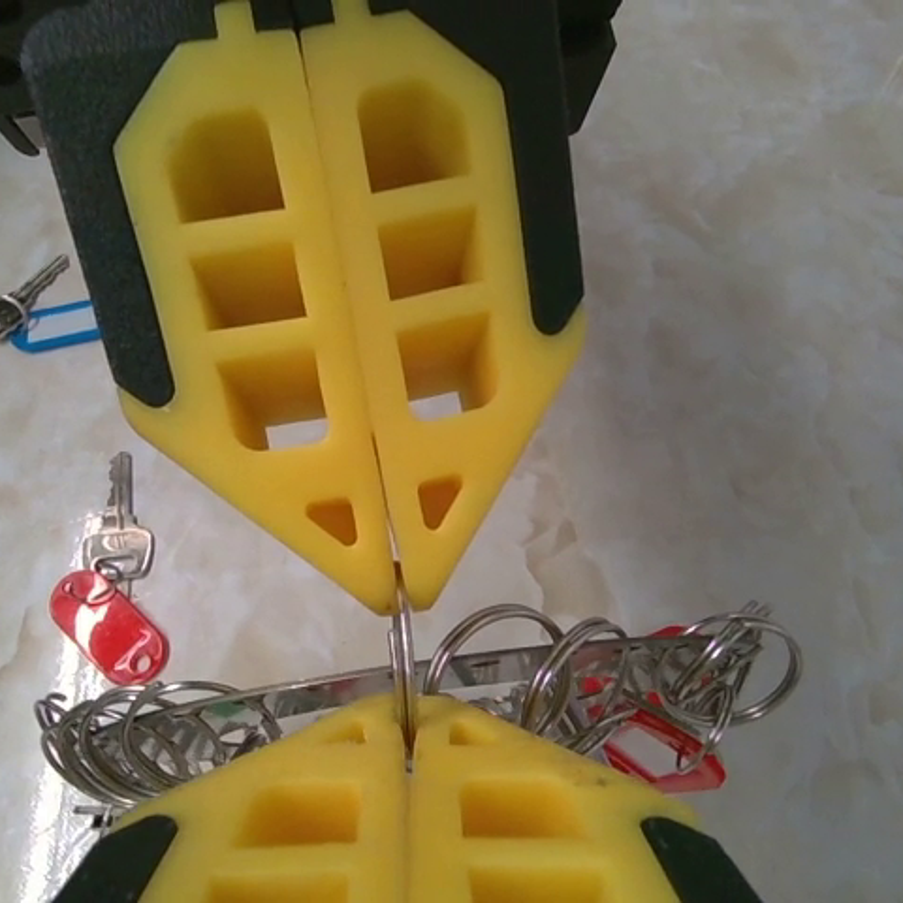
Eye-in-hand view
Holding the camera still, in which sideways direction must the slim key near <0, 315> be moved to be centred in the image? Right.
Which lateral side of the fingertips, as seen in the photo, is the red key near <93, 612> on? Left.
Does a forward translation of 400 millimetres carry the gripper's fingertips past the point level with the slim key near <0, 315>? Yes.
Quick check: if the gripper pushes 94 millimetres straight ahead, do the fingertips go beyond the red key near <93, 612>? No.
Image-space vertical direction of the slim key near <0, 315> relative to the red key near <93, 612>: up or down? Up.
